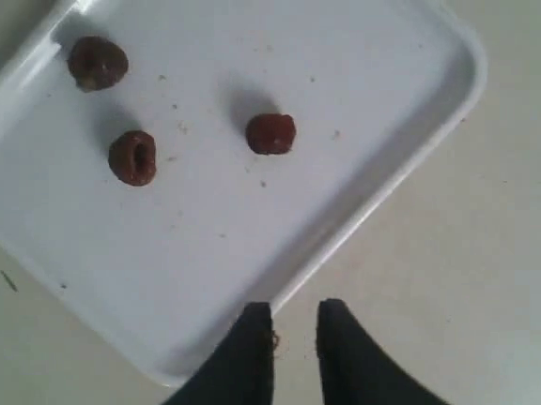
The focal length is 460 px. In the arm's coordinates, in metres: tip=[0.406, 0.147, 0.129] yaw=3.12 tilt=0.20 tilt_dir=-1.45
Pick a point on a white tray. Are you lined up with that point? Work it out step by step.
White tray: pixel (159, 262)
Going straight down, the gripper lands at: (293, 226)
Error right in the image: about -0.076 m
Error up in the image: about -0.024 m
Image right, in the arm's axes = (cos(yaw), sin(yaw)) = (cos(3.12), sin(3.12)) = (-1.000, 0.022)
Image up, in the arm's axes = (-sin(yaw), cos(yaw)) = (-0.022, -1.000)
Move = error right * image right + error up * image up = -0.076 * (-1.000, 0.022) + (-0.024) * (-0.022, -1.000) = (0.077, 0.022) m
New position = tip + move = (0.406, 0.147) + (0.077, 0.022) = (0.483, 0.169) m
Distance to move = sqrt(0.077^2 + 0.022^2) = 0.080 m
Lined up (within 0.02 m)? 0.080 >= 0.02, so no
